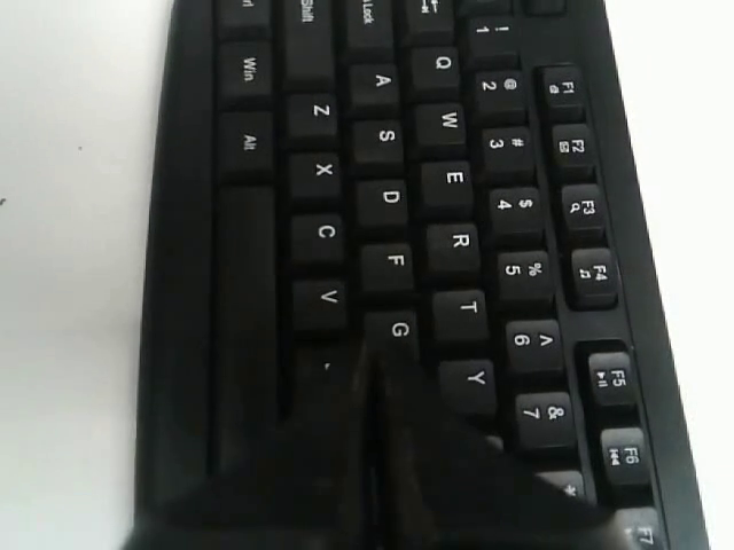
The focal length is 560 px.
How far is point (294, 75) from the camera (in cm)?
16.8
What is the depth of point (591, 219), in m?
0.16
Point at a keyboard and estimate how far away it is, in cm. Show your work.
Position in the image: (385, 171)
Edge pixels: (147, 261), (654, 275)
Apparent span = √((654 − 147)² + (275 − 261)²) = 507 px
Real span ≈ 14.1 cm
Distance = focal length × real span / apparent span = 560 × 14.1 / 507 = 15.6 cm
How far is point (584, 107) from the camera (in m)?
0.17
